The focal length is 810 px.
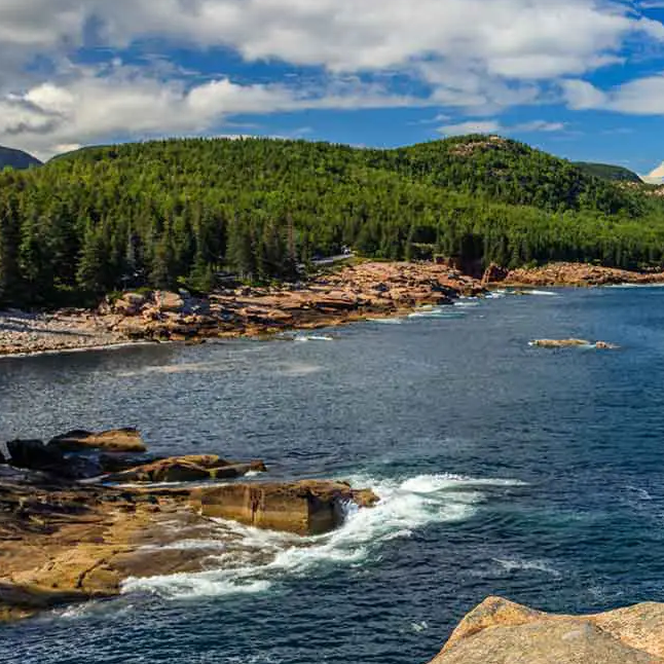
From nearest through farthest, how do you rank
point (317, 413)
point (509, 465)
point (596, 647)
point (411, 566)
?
point (596, 647)
point (411, 566)
point (509, 465)
point (317, 413)

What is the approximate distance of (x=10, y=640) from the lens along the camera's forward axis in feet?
112

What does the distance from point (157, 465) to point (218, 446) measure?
27.3 feet

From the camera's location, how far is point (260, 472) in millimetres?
55976

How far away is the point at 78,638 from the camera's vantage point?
34.1 meters

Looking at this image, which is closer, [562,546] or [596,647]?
[596,647]

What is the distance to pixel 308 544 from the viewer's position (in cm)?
4352

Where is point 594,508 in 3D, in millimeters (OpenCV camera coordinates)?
(15330, 10284, 47236)

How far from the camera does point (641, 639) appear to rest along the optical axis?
13.8 meters

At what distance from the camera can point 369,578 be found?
128 ft

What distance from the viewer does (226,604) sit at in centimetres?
3676

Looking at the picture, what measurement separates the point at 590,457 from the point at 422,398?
948 inches

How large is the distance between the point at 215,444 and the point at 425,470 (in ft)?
58.2

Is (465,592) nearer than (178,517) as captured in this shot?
Yes

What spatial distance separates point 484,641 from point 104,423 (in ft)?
203

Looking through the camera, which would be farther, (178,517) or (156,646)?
(178,517)

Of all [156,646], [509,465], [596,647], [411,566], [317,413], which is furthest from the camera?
[317,413]

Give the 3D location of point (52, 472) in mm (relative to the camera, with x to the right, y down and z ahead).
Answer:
(-18676, 9392, 55837)

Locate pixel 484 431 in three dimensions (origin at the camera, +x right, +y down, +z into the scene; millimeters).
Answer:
(12636, 8207, 66833)

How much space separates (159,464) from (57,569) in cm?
1728

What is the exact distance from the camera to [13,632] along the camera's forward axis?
3490 cm

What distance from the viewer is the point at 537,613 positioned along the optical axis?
15.4 meters

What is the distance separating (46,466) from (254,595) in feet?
82.7
